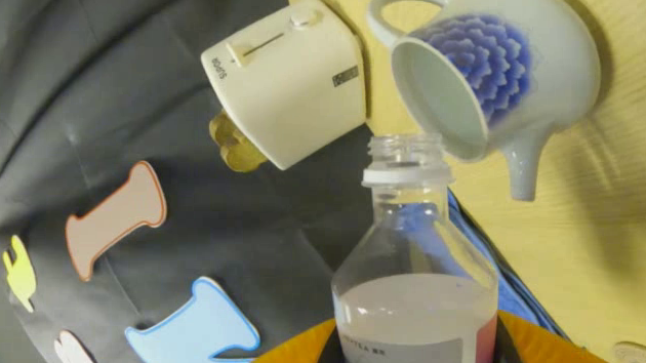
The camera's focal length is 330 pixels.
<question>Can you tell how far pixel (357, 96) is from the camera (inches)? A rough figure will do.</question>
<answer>approximately 17 in</answer>
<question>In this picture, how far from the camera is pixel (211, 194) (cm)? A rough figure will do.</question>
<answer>approximately 58 cm</answer>
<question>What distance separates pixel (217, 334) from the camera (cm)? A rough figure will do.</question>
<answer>approximately 51 cm</answer>
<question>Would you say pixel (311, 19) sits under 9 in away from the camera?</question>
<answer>no</answer>
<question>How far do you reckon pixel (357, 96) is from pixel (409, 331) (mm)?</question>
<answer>approximately 378 mm</answer>
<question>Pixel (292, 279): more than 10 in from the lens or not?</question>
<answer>yes</answer>
